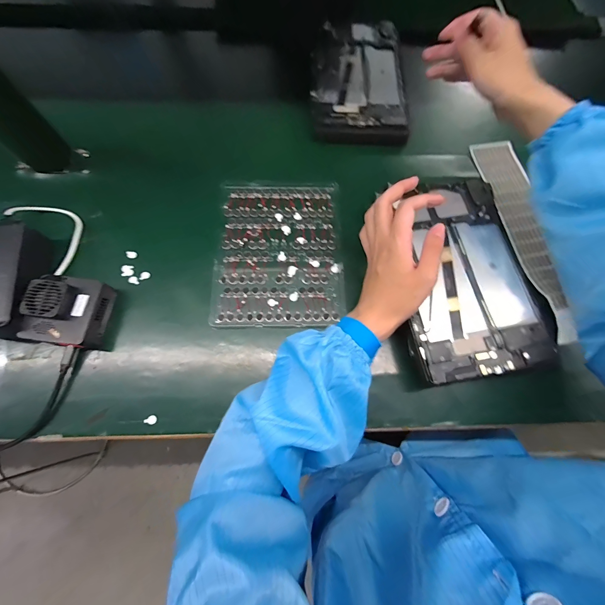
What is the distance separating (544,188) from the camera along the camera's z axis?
0.309 m

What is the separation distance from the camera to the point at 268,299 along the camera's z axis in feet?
1.195

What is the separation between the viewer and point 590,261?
0.301 m

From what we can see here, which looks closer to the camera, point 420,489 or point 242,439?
point 242,439

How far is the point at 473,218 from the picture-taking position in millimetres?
364

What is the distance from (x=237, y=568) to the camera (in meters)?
0.200

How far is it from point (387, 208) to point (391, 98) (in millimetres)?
287

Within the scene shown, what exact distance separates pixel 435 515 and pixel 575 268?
0.304 m

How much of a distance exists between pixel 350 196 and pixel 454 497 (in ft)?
1.435

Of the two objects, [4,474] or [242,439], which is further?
[4,474]

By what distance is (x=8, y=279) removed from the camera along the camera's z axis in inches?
12.21

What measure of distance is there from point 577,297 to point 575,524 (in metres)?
0.229

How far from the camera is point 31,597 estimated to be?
0.896m

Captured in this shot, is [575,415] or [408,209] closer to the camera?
[408,209]

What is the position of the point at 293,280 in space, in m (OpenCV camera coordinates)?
(-0.012, -0.028, 0.372)

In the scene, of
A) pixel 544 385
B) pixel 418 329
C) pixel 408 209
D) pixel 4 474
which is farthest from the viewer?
pixel 4 474

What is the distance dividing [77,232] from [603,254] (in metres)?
0.608

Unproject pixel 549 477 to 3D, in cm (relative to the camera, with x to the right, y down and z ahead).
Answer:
(21.2, 15.0, 24.5)

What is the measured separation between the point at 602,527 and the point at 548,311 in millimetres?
238

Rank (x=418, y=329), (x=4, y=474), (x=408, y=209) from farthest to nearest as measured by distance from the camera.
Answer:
1. (x=4, y=474)
2. (x=418, y=329)
3. (x=408, y=209)

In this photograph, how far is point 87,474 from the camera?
949 millimetres

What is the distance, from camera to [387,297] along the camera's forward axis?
0.952 feet

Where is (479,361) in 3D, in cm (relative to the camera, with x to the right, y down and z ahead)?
(18.9, 6.3, 30.5)
